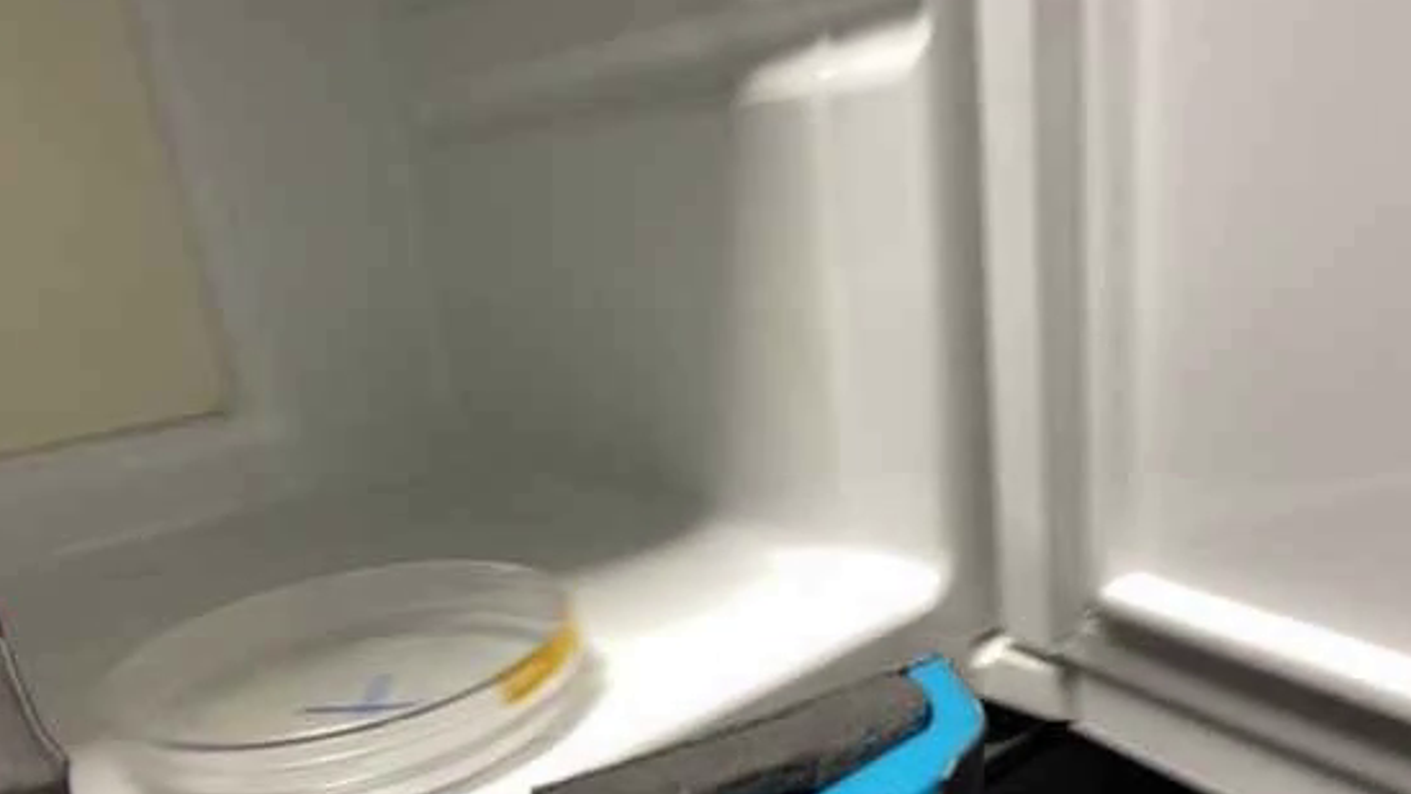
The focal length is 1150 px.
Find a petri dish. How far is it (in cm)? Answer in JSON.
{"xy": [355, 695], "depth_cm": 25.6}
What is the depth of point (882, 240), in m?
0.278
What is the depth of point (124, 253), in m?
0.399
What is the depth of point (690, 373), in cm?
35.6
